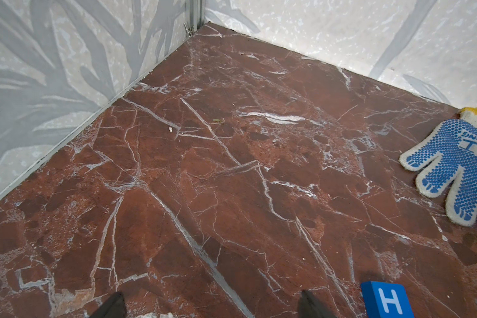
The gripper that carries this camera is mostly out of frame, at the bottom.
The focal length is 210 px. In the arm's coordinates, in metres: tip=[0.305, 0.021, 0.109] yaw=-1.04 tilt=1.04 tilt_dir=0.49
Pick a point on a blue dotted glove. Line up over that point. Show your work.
Blue dotted glove: at (452, 143)
Where the gripper would land: (198, 316)
Error right in the image ≈ 0.358 m
Error up in the image ≈ 0.195 m
Image right, in the arm's axes = (cos(yaw), sin(yaw)) = (cos(-1.04), sin(-1.04)) = (0.506, -0.862)
Image up, in the arm's axes = (-sin(yaw), cos(yaw)) = (0.862, 0.506)
Move = error right * image right + error up * image up = 0.358 * (0.506, -0.862) + 0.195 * (0.862, 0.506) = (0.349, -0.210) m
Goal = tip + move = (0.305, 0.021) + (0.349, -0.210) = (0.654, -0.189) m
Distance to move = sqrt(0.349^2 + (-0.210)^2) = 0.407 m
Lined up to begin with (within 0.02 m)? 0.407 >= 0.02, so no
